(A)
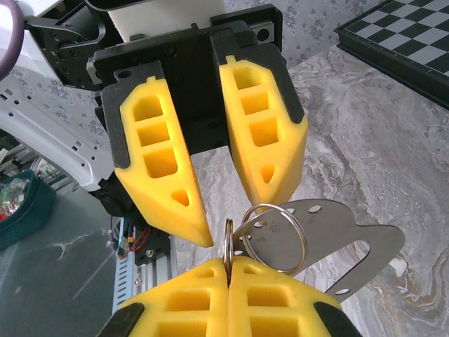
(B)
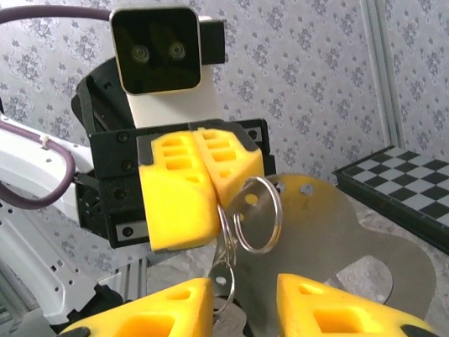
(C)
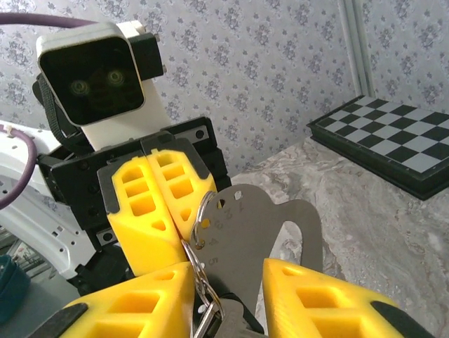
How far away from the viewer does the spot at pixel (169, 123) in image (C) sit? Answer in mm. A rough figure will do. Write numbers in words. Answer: One hundred eighty-four millimetres.
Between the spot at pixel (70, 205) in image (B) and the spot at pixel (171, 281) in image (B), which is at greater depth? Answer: The spot at pixel (171, 281) in image (B).
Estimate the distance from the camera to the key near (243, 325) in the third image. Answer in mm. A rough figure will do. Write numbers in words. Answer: One hundred two millimetres.
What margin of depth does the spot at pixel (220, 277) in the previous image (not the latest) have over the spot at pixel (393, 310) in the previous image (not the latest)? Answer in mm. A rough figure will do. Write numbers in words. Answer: Thirty-six millimetres.
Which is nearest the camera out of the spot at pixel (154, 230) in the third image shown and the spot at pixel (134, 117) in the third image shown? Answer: The spot at pixel (154, 230) in the third image shown.
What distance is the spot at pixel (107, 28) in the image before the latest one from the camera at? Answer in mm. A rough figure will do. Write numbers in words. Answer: Six hundred seventy-nine millimetres.
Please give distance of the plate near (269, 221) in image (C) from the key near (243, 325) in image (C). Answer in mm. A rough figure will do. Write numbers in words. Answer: Forty-two millimetres.
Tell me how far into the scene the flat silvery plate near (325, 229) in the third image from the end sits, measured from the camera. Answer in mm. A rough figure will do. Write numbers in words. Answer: One hundred four millimetres.
